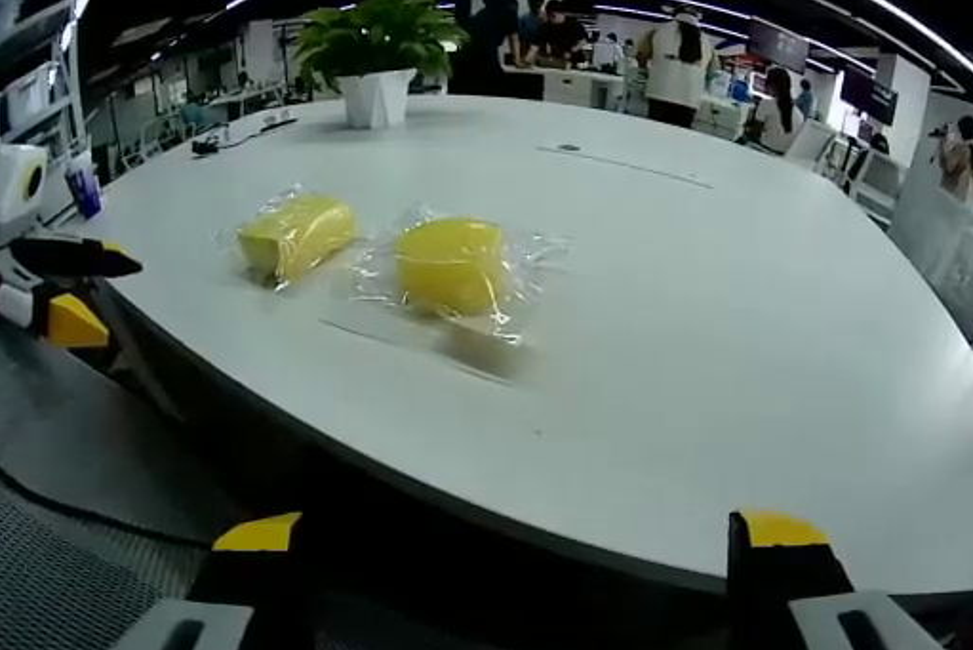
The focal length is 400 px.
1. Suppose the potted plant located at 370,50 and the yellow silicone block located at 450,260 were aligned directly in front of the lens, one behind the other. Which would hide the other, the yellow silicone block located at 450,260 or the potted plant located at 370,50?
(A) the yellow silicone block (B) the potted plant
(A) the yellow silicone block
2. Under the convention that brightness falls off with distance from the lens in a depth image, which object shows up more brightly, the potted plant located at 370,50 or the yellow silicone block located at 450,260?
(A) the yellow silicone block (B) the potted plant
(A) the yellow silicone block
